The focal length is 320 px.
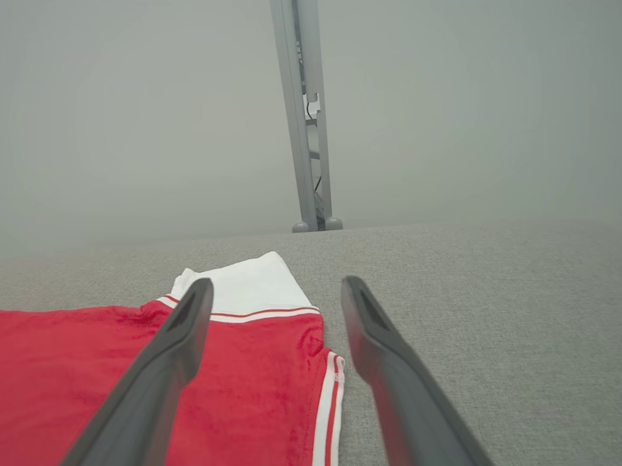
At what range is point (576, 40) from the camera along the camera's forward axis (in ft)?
1.843

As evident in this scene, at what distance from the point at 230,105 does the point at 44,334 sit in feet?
1.639

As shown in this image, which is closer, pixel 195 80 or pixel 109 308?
pixel 109 308

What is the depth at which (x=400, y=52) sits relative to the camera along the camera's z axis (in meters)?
0.584

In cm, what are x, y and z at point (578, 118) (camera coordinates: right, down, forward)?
(48.2, -20.9, 62.5)

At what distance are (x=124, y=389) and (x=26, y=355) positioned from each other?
1.076 feet

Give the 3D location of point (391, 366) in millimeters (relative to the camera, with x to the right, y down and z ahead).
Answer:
(18, 31, 76)

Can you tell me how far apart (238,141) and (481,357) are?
0.571 meters

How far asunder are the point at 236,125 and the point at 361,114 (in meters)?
0.249

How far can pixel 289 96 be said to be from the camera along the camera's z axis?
2.043ft

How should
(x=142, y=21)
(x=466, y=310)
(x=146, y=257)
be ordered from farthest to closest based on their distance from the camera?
(x=142, y=21)
(x=146, y=257)
(x=466, y=310)

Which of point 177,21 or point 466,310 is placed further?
point 177,21

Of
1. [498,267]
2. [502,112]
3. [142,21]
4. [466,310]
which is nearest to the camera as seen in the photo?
[466,310]

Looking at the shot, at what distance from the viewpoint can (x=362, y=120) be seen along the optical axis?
2.121 feet

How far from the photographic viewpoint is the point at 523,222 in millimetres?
432

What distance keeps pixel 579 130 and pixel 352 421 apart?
703mm

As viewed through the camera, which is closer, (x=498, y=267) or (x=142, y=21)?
(x=498, y=267)

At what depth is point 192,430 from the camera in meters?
0.204

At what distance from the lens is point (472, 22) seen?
55.6 centimetres

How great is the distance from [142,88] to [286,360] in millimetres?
618

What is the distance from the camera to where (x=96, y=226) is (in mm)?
765

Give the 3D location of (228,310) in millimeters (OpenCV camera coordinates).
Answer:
(-79, 75, 301)

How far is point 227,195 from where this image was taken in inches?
28.47
